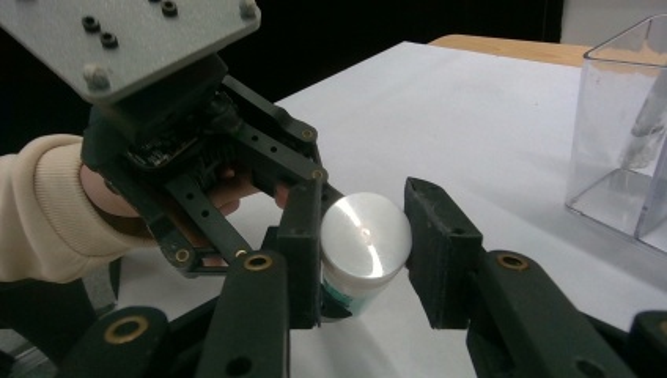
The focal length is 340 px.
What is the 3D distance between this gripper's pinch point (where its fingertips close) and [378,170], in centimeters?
21.0

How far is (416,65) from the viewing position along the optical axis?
1.623 ft

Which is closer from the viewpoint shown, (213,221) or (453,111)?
(213,221)

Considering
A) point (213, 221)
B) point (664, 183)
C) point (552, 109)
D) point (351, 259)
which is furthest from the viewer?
point (552, 109)

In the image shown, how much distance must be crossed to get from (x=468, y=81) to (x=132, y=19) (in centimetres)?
38.1

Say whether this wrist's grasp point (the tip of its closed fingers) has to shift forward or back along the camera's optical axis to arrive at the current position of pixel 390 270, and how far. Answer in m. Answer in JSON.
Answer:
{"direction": "back", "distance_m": 0.025}

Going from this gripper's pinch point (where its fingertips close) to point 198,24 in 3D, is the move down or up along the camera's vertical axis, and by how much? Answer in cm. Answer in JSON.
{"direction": "up", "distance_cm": 6.4}

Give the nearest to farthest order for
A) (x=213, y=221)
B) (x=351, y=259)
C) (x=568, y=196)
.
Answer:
1. (x=351, y=259)
2. (x=213, y=221)
3. (x=568, y=196)

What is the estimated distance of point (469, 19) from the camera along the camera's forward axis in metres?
1.321

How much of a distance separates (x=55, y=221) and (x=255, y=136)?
14.2 centimetres

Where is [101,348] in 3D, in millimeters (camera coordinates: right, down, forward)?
(-35, 24, 51)

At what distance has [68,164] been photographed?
19.6cm

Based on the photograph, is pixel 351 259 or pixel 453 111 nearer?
pixel 351 259

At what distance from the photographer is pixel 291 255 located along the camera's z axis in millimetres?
74

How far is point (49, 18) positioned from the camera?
0.350 ft

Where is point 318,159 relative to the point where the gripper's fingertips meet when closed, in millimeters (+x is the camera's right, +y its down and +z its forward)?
(-16, -21, 59)

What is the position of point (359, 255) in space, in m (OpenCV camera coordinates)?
(0.007, 0.017, 0.088)

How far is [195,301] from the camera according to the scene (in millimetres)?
255

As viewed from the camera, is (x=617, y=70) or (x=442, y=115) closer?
(x=617, y=70)

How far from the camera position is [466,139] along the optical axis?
1.039 feet

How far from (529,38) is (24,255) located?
55.41 inches

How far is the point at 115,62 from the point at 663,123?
0.220 m

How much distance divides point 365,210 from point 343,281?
20 millimetres

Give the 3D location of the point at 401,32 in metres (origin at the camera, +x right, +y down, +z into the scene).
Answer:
(0.237, -0.533, 1.165)

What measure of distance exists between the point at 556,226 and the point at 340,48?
3.168ft

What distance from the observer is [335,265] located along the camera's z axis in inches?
3.42

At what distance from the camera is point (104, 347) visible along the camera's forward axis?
0.168 ft
